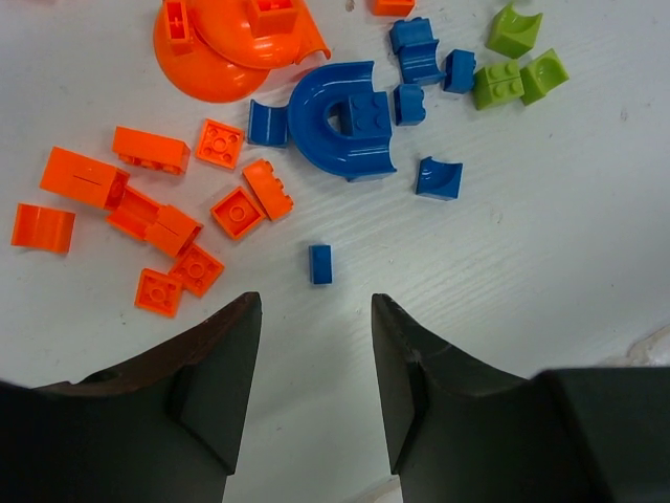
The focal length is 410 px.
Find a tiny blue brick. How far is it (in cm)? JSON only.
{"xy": [319, 252], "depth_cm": 16.6}
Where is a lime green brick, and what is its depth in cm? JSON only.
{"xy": [545, 73], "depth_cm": 18.1}
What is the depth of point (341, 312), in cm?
17.8
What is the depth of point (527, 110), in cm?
19.0
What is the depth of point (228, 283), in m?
0.17
